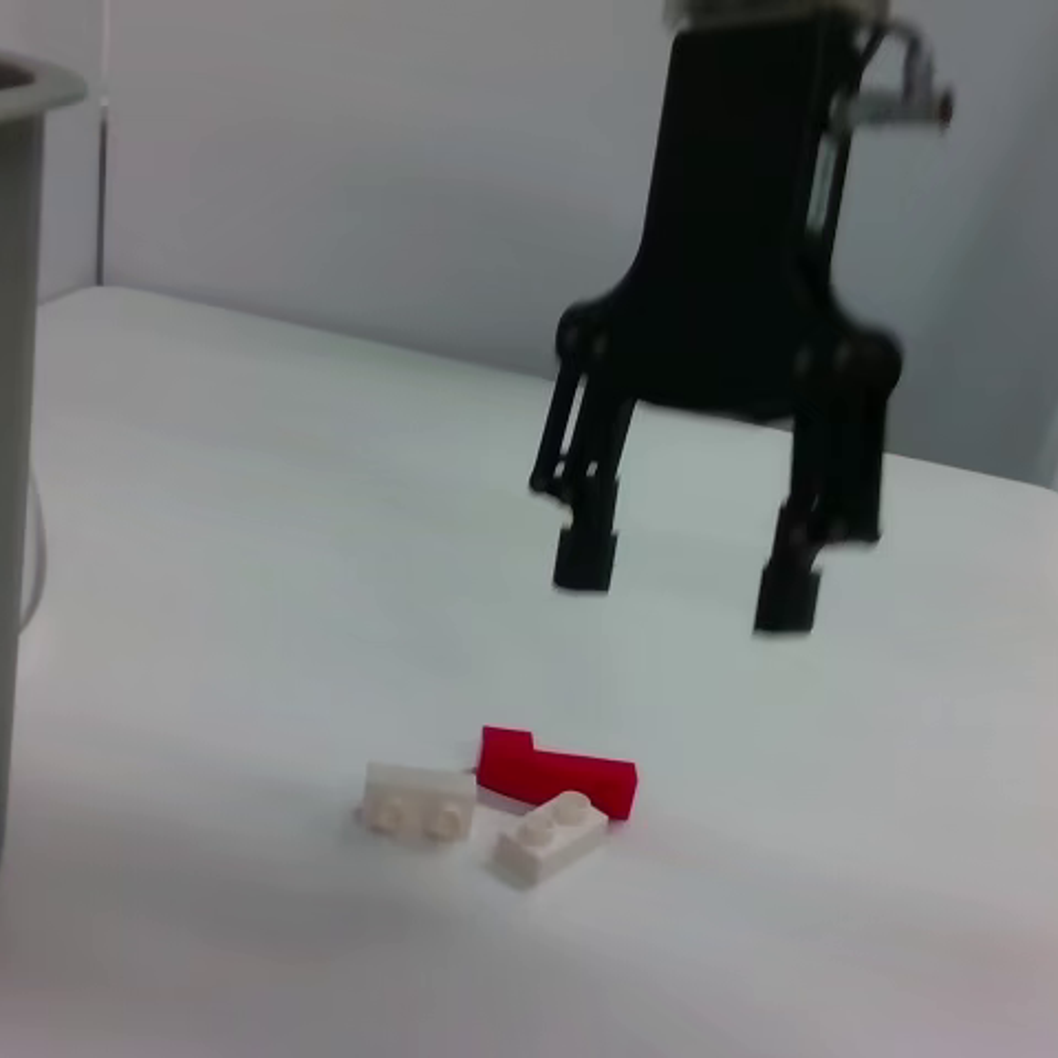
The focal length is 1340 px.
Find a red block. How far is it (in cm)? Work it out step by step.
Location: (554, 772)
Endpoints: (479, 754), (634, 798)
Span in pixels = √((634 - 479)² + (798 - 754)²) = 161 px
Physical span ≈ 4.7 cm
Distance from the camera = focal length × physical span / span in pixels = 1340 × 4.7 / 161 = 39.1 cm
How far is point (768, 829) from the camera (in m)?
0.409
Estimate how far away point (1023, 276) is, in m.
0.781
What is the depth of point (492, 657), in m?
0.482
